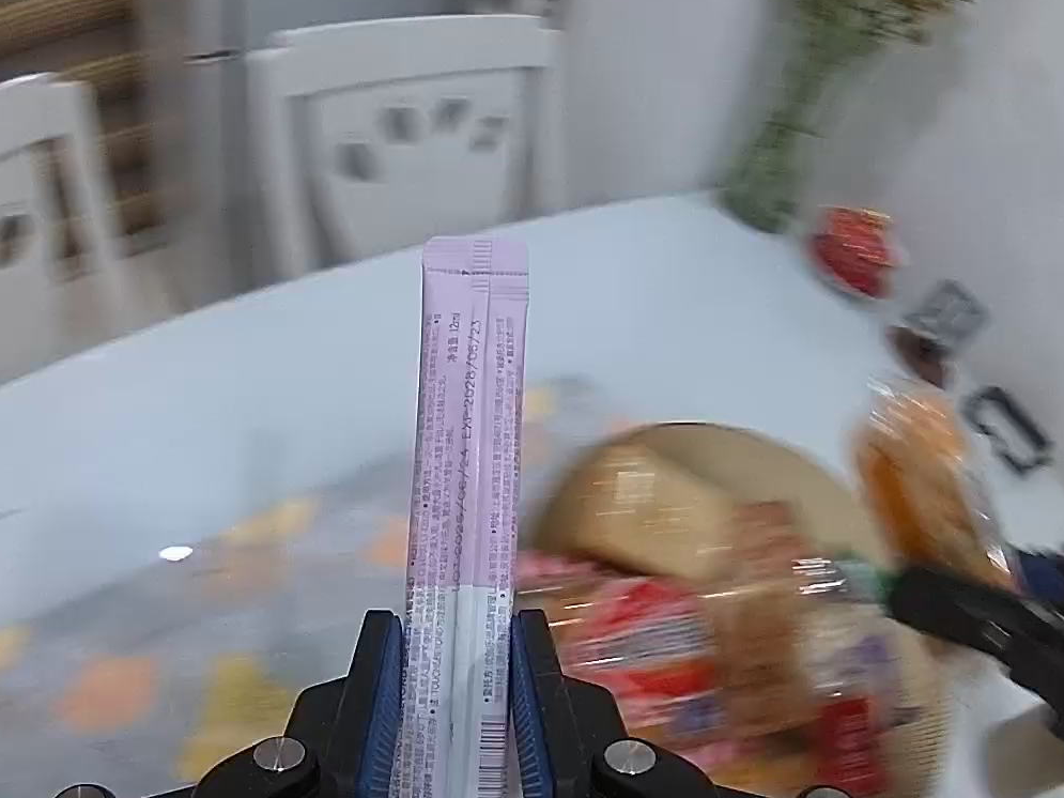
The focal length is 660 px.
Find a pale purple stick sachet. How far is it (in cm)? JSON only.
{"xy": [448, 771], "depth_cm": 10.4}
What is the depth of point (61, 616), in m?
0.314
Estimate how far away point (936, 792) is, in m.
0.316
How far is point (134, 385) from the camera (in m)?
0.423
